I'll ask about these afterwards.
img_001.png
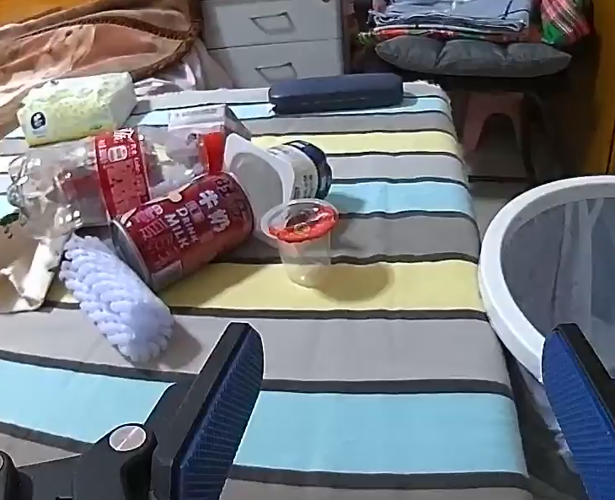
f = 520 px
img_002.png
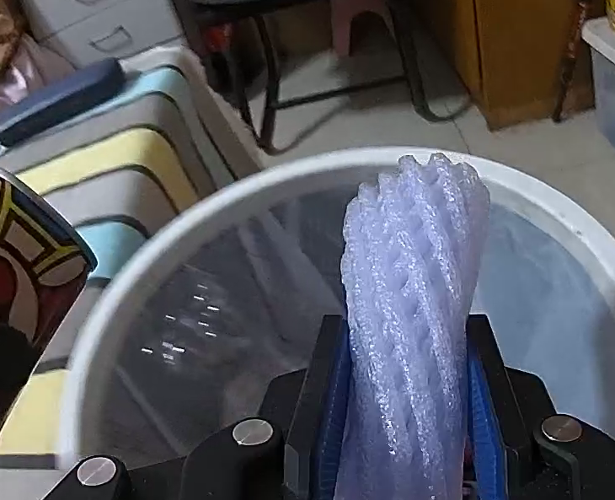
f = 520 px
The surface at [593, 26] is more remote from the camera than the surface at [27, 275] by 65.4 cm.
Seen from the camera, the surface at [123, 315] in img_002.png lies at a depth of 23.1 cm.
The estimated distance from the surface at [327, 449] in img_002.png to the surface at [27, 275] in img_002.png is 9.6 cm.
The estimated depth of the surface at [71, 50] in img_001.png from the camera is 121.3 cm.
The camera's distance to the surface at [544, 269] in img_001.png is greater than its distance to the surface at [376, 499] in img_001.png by 16.6 cm.
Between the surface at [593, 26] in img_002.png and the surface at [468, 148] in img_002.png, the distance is 36.1 cm.
